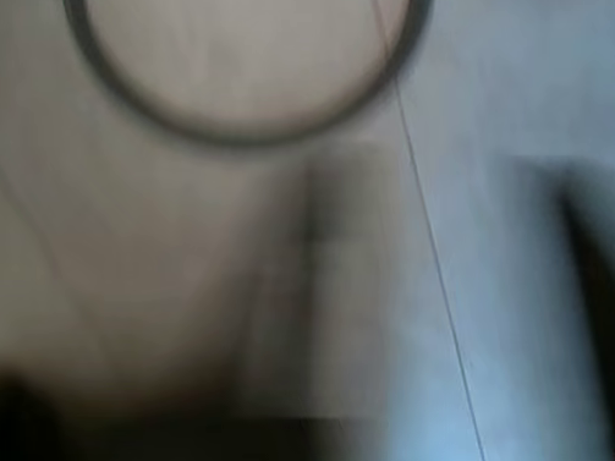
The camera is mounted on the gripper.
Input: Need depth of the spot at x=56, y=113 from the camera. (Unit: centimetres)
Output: Judging by eye, the spot at x=56, y=113 is 58.9 cm from the camera.
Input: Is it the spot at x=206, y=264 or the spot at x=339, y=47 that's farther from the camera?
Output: Of the spot at x=206, y=264 and the spot at x=339, y=47, the one with the larger depth is the spot at x=206, y=264.
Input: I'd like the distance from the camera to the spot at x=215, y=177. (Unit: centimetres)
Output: In camera coordinates, the spot at x=215, y=177 has a depth of 64.3 cm.
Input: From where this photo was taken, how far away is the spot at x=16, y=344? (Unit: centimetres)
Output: Measured from the camera, the spot at x=16, y=344 is 70.3 cm away.
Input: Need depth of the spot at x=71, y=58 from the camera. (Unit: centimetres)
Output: The camera depth at the spot at x=71, y=58 is 56.6 cm.
